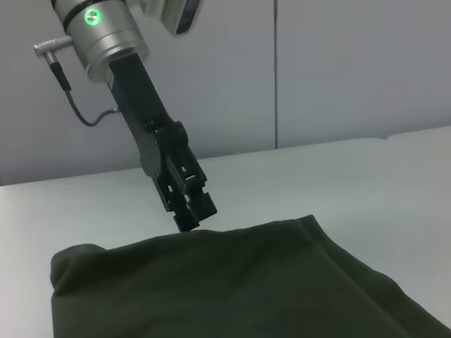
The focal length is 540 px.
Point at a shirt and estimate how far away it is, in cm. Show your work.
Pixel: (237, 337)
Endpoints: (52, 320), (438, 320)
Size in pixels = 438 − 52 = 386 px
Real size ≈ 28.2 cm
Distance = focal length × real size / size in pixels = 540 × 28.2 / 386 = 39.5 cm
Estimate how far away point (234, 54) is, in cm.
75.6
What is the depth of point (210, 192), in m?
0.653
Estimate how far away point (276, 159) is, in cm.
75.7
